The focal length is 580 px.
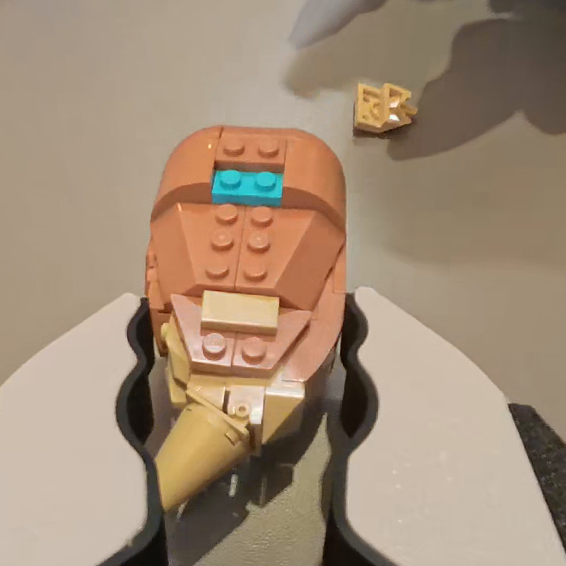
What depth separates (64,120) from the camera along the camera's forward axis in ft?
0.66

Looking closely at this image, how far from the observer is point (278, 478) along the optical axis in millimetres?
148

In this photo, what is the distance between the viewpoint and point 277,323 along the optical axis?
0.387 feet

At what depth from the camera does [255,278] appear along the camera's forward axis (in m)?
0.12

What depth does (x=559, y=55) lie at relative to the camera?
0.725 feet

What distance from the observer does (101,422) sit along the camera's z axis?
3.37 inches
